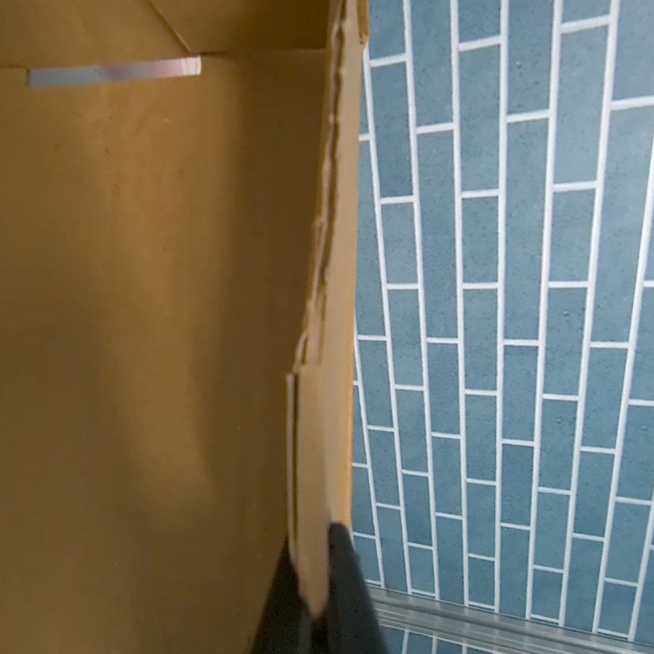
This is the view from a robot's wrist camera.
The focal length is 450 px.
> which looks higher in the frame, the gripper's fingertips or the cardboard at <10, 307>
the cardboard at <10, 307>
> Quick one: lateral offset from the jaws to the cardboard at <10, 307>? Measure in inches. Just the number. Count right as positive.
-3.9
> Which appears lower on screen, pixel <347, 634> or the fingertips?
pixel <347, 634>
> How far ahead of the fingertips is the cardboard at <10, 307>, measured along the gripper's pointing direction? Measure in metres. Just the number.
0.070
